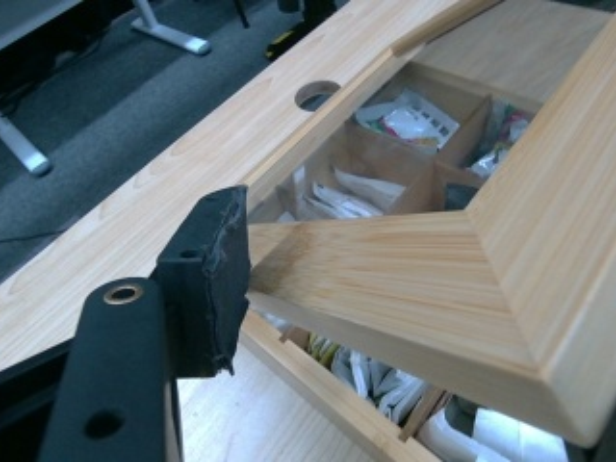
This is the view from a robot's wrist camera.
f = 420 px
From where this photo was taken, how far away is the spot at x=237, y=37? Report lengths in metres. Return JSON.
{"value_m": 1.76}

Please compute the straight-line distance between the spot at x=251, y=60 and the spot at x=245, y=25. Report lengths in metres. Return JSON.
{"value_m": 0.26}

Please compute the straight-line distance between the spot at x=230, y=282 and the spot at x=268, y=112. Report lengths in metres. Return JSON.
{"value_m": 0.36}

In this picture, how far from the camera is the spot at x=245, y=25? Report lengths in metres. Return JSON.
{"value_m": 1.80}

